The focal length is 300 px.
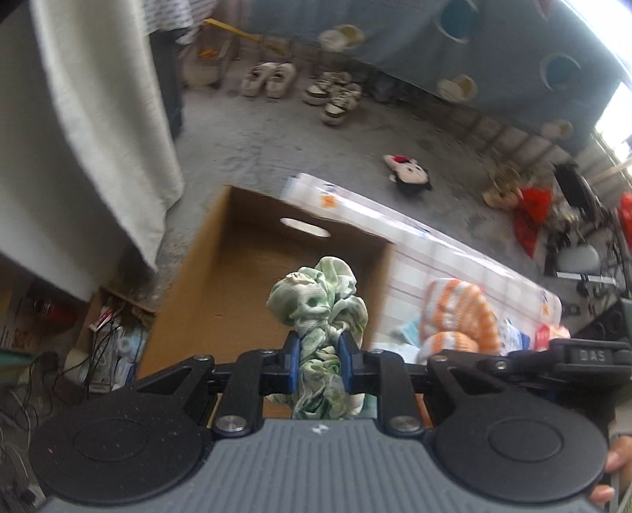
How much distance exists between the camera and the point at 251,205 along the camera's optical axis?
0.478 metres

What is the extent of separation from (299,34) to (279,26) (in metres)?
0.111

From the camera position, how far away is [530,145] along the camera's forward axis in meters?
1.238

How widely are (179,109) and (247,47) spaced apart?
698 mm

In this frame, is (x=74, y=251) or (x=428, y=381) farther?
(x=74, y=251)

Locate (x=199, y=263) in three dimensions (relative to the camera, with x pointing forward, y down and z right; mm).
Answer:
(433, -10, -182)

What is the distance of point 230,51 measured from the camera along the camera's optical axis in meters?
1.224

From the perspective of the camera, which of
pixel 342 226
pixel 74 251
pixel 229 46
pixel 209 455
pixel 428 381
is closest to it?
pixel 209 455

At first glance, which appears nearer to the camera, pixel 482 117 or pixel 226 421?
pixel 226 421

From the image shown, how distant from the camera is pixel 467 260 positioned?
23.58 inches

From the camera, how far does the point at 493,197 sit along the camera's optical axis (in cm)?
124.4

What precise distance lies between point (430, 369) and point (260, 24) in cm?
161.2

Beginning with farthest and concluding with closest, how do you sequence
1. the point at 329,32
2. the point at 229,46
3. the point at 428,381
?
the point at 229,46 > the point at 329,32 > the point at 428,381

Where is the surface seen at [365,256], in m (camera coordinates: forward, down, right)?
(0.500, -0.024, 0.081)

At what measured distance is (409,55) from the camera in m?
1.033

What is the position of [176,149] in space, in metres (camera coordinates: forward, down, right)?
(1.033, -0.492, -0.571)

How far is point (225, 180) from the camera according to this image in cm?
102.9

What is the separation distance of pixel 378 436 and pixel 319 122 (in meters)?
1.361

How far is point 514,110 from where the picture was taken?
1.052m

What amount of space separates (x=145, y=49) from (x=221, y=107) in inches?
31.60

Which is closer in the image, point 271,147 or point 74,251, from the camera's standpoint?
point 74,251

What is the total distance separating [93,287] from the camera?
722mm

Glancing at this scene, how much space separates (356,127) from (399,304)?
1.020 m
